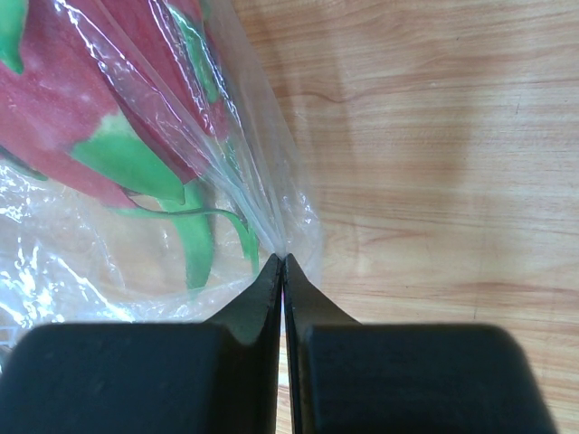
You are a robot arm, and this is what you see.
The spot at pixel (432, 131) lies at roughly 14 centimeters from the camera.
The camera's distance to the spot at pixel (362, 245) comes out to 17 centimeters.
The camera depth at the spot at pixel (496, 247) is 15 centimeters.
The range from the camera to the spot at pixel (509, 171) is 13 centimeters.
